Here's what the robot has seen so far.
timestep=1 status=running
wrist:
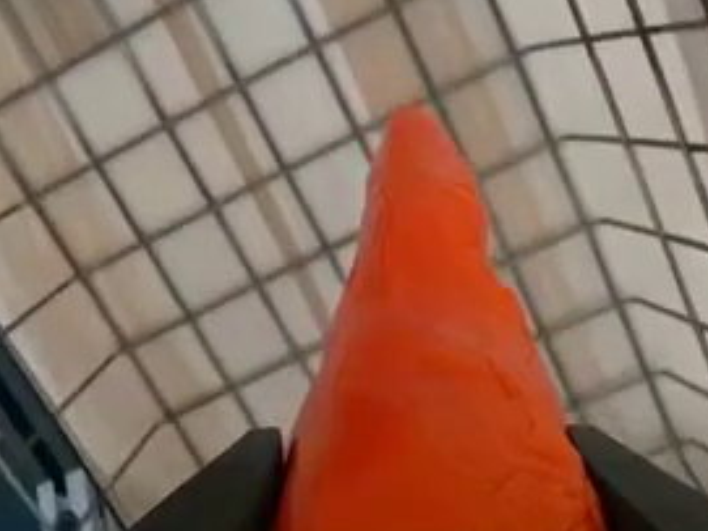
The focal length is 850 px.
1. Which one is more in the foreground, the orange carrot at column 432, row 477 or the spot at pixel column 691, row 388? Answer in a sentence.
Of the orange carrot at column 432, row 477 and the spot at pixel column 691, row 388, the lower depth value goes to the orange carrot at column 432, row 477.
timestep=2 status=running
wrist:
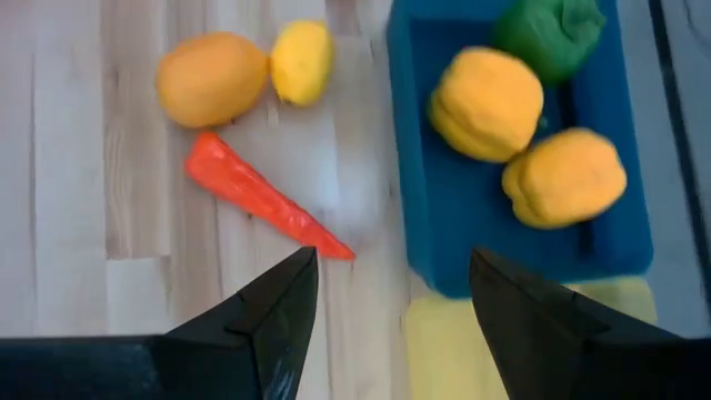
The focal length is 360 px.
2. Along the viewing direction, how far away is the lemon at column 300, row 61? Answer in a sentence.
From where the picture was taken, the lemon at column 300, row 61 is about 259 mm away.
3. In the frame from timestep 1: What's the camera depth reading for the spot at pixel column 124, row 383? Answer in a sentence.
Along the camera's viewing axis, the spot at pixel column 124, row 383 is 283 mm out.
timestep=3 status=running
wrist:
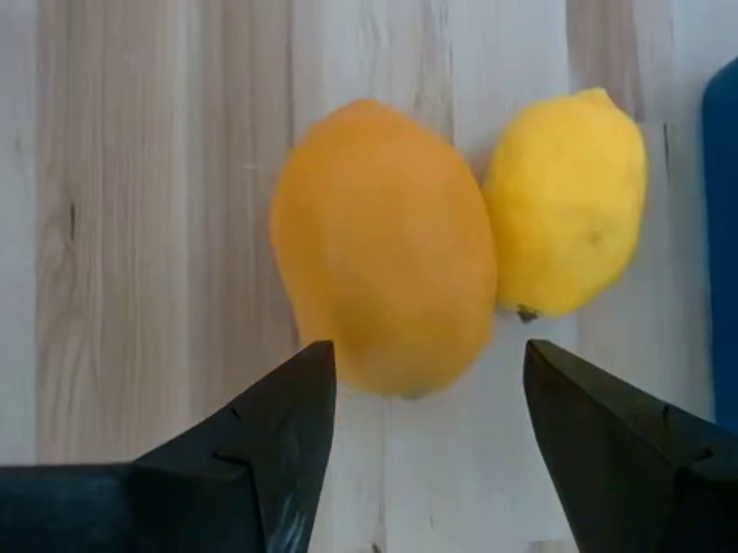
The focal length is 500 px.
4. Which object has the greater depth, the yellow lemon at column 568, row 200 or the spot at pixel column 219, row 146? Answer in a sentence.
Seen from the camera, of the yellow lemon at column 568, row 200 and the spot at pixel column 219, row 146 the further one is the spot at pixel column 219, row 146.
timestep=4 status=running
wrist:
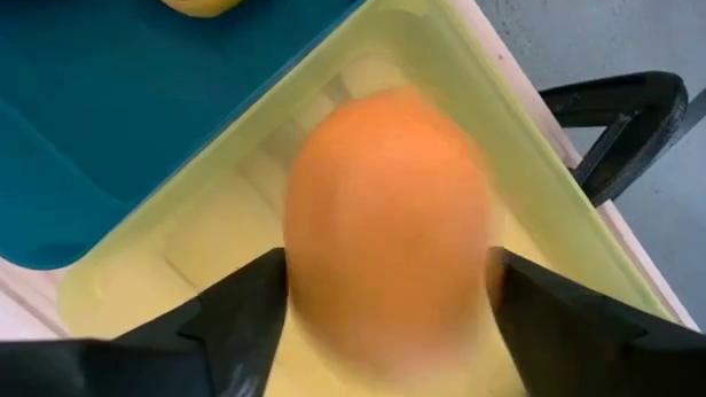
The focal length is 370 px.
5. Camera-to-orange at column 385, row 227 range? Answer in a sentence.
The estimated depth of the orange at column 385, row 227 from the camera is 94 mm.
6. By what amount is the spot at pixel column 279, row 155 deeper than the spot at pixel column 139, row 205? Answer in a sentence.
Along the optical axis, the spot at pixel column 279, row 155 lies beyond the spot at pixel column 139, row 205 by 68 mm.
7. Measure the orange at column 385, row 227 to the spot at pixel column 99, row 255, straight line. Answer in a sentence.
Measured point to point, the orange at column 385, row 227 and the spot at pixel column 99, row 255 are 113 mm apart.
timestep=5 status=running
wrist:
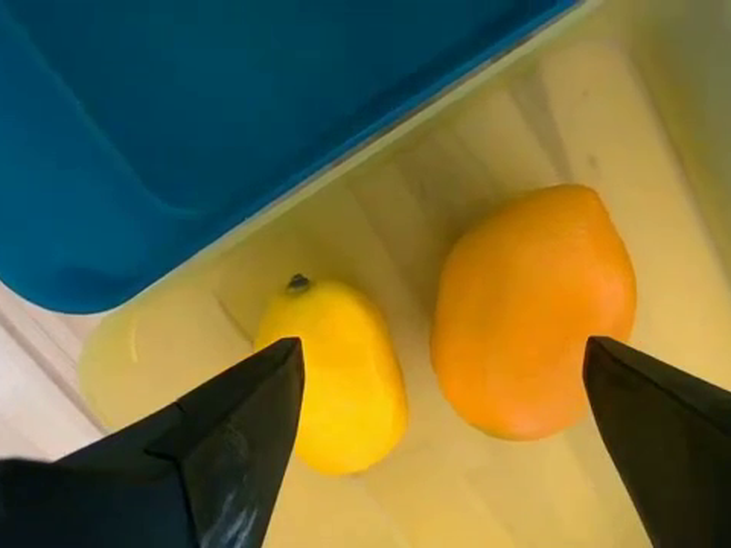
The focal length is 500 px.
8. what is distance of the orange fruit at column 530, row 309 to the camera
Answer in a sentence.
The orange fruit at column 530, row 309 lies at roughly 121 mm from the camera.
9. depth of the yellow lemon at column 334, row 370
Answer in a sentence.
The estimated depth of the yellow lemon at column 334, row 370 from the camera is 143 mm.
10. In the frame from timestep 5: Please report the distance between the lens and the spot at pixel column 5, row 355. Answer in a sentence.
The spot at pixel column 5, row 355 sits 188 mm from the camera.
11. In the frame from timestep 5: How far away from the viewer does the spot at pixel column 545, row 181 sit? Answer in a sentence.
The camera depth at the spot at pixel column 545, row 181 is 172 mm.
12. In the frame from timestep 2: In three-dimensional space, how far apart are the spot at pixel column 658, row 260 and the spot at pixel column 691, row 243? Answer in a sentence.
The spot at pixel column 691, row 243 lies at a distance from the spot at pixel column 658, row 260 of about 48 mm.
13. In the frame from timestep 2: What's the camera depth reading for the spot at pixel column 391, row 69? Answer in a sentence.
Along the camera's viewing axis, the spot at pixel column 391, row 69 is 309 mm out.
